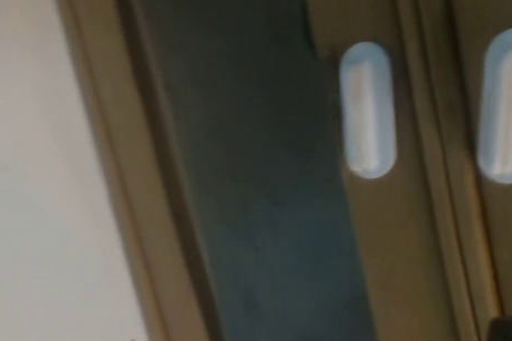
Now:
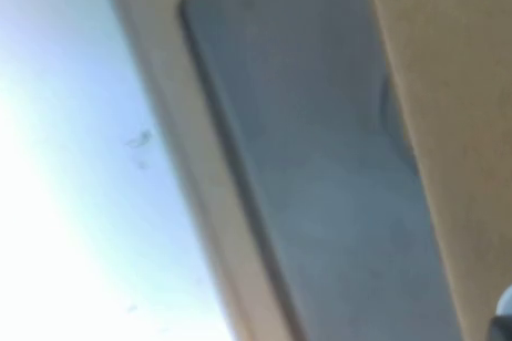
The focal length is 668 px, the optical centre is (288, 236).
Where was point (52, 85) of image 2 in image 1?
out of view
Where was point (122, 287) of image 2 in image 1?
out of view
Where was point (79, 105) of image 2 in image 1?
out of view
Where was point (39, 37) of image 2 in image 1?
out of view
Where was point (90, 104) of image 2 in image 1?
out of view
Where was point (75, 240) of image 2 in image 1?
out of view
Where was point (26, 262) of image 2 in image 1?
out of view
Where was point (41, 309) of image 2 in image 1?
out of view
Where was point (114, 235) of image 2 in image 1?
out of view
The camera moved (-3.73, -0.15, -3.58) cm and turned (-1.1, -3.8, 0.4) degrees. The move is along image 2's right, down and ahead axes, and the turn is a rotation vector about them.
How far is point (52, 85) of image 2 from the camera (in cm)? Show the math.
Same point in image 1: out of view, so can't triangulate
Depth by eye ≈ 24.9 cm
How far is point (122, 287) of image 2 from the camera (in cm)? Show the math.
Same point in image 1: out of view, so can't triangulate
Depth by eye ≈ 26.2 cm
